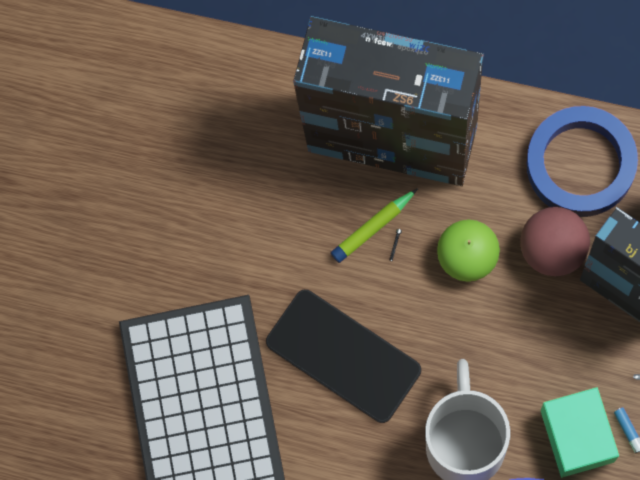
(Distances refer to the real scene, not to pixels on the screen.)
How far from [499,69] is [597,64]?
0.448ft

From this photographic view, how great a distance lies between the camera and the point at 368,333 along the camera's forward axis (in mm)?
1795

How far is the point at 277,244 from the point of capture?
1831 millimetres

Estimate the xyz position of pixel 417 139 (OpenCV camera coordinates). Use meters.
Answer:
(0.090, -0.093, 1.718)

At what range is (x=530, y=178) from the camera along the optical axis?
182.0cm

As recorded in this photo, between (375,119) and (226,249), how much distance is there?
9.23 inches

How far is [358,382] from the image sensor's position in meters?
1.784

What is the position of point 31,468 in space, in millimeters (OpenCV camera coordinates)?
(-279, 221, 1790)

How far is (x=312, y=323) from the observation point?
180.1cm

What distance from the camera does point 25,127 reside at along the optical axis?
1.875 m

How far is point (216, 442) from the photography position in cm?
176.9

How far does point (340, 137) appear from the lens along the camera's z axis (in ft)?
5.821

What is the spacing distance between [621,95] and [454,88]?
3.260 ft

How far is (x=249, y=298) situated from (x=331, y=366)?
4.11 inches

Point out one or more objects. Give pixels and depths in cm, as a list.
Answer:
- block (579,432): 171.9 cm
